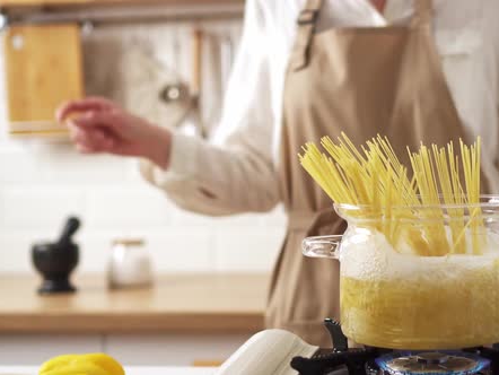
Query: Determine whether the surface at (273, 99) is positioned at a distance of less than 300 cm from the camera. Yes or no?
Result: yes
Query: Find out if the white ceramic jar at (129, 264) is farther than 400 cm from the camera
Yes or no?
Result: no
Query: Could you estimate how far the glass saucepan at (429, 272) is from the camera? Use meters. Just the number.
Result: 1.292
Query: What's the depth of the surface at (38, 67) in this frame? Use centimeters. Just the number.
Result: 323.4
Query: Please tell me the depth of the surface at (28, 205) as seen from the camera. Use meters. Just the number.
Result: 3.351
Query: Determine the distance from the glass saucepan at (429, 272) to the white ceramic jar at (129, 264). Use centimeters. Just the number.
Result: 173.7
